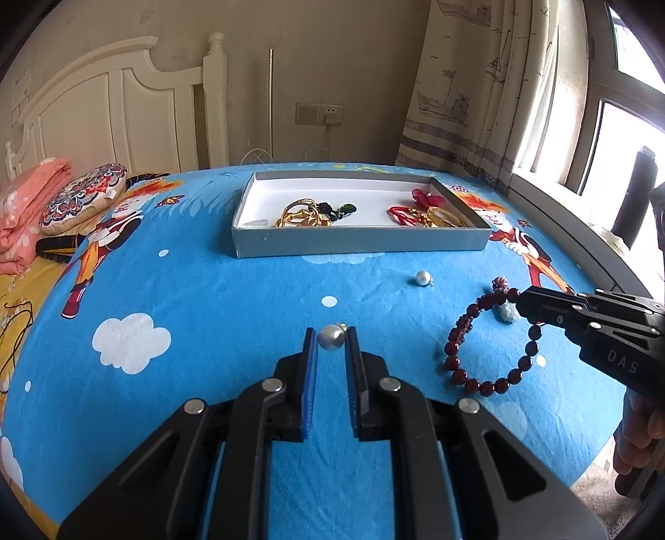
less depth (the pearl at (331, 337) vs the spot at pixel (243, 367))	the pearl at (331, 337)
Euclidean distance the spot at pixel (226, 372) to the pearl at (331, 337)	0.09 metres
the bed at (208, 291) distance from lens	0.21 metres
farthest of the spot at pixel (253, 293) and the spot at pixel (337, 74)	the spot at pixel (337, 74)
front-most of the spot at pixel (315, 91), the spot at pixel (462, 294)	the spot at pixel (462, 294)
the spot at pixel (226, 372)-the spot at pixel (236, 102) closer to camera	the spot at pixel (226, 372)
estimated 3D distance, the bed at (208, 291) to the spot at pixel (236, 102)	0.89 metres
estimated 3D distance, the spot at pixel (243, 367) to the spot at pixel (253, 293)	0.07 metres
